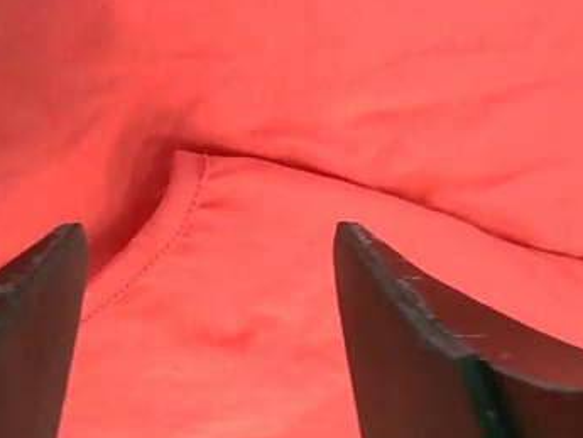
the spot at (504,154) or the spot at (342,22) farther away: spot at (504,154)
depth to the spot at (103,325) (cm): 19.6
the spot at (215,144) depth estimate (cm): 19.9
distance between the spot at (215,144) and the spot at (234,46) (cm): 3.0
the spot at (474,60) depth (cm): 22.8
